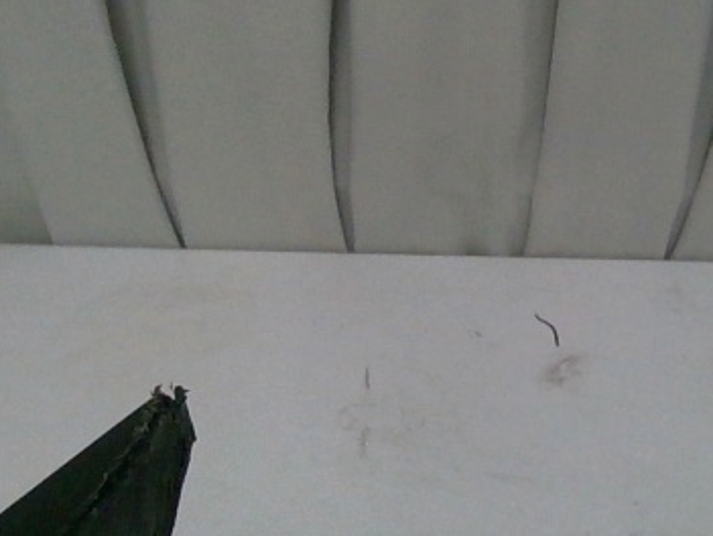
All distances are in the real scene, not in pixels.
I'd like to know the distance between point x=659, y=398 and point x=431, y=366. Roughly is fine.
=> roughly 5 inches
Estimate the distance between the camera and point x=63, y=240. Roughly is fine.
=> roughly 25 inches
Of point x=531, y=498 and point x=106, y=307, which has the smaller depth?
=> point x=531, y=498
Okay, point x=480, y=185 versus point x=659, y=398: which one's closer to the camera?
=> point x=659, y=398
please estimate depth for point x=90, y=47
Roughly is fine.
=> roughly 20 inches
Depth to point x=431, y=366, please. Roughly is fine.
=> roughly 20 inches
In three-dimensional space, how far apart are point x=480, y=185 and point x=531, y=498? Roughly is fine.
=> roughly 9 inches
